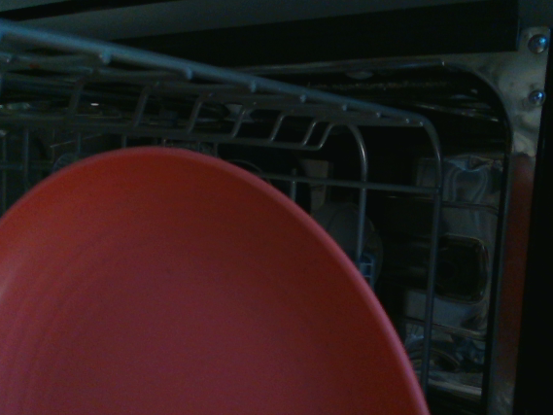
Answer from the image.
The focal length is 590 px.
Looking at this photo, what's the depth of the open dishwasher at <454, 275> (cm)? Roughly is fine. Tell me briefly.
The depth is 37 centimeters.

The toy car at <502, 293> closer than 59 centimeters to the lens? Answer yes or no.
I don't see a toy car.

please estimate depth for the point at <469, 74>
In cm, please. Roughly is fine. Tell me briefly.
Approximately 32 centimeters.

